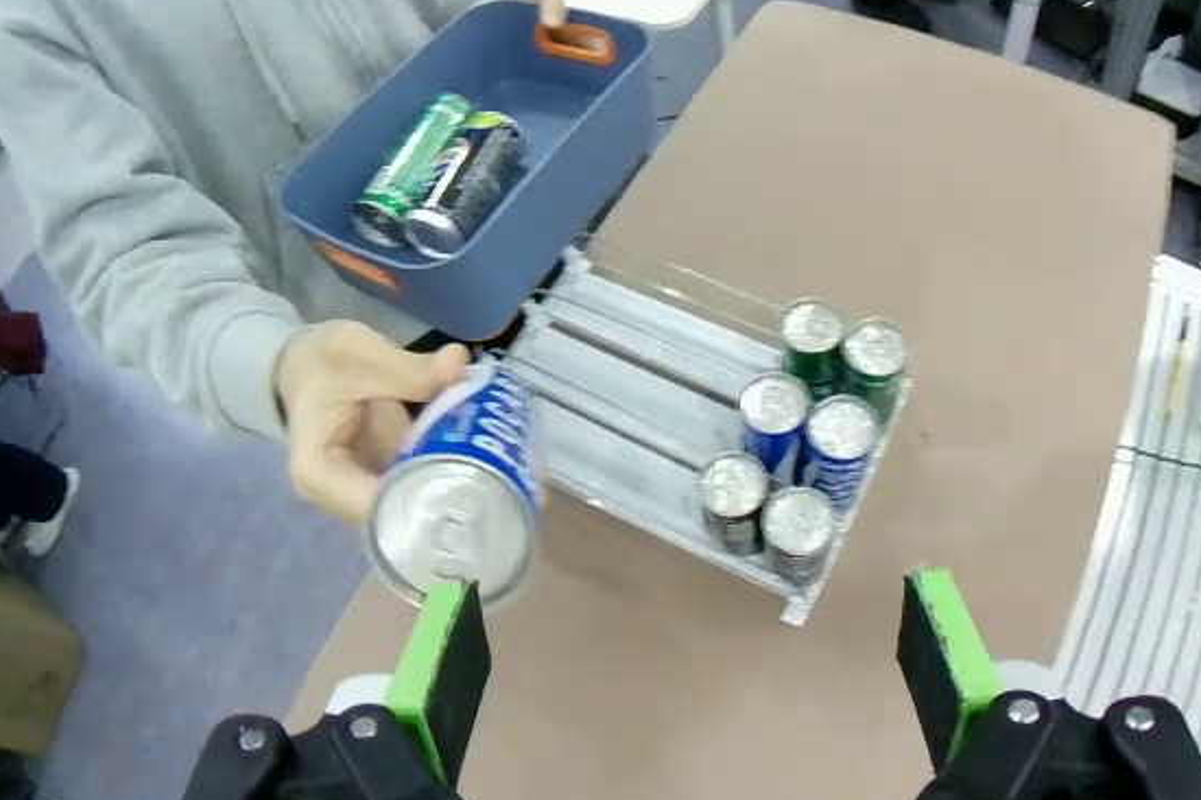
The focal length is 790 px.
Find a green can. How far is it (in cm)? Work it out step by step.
Position in the image: (811, 326)
Endpoints: (812, 298), (812, 394)
Apparent size = 394 - 298 = 96 px
True size ~ 8.2 cm
Distance from the camera = focal length * true size / apparent size = 790 * 8.2 / 96 = 67.5 cm
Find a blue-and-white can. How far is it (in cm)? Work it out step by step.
Position in the image: (846, 427)
Endpoints: (807, 439), (867, 460)
Apparent size = sqrt((867 - 807)**2 + (460 - 439)**2) = 64 px
True size ~ 4.7 cm
Distance from the camera = focal length * true size / apparent size = 790 * 4.7 / 64 = 58.0 cm
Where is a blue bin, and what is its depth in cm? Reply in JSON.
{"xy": [490, 66], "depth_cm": 66.0}
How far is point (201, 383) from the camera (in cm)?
39.5
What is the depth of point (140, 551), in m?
1.64
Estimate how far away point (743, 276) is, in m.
0.82
